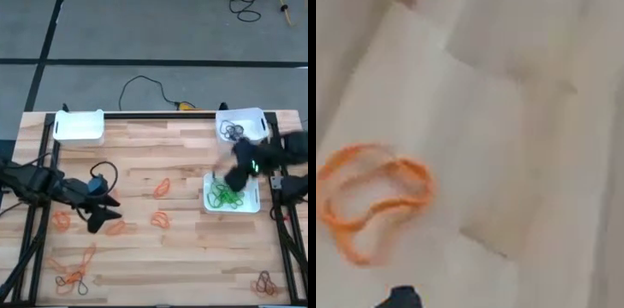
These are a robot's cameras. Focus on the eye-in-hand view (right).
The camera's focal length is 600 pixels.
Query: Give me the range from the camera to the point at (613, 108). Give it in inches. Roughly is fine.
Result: About 18 inches.
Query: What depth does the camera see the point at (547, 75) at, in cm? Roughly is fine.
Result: I'd estimate 44 centimeters.
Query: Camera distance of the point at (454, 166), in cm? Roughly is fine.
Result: Its depth is about 36 centimeters.
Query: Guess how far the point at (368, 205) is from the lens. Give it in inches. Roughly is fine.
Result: Roughly 13 inches from the viewpoint.
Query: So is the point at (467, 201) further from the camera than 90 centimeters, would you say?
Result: No.
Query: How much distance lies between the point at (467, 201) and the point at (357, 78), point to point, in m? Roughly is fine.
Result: About 0.10 meters.
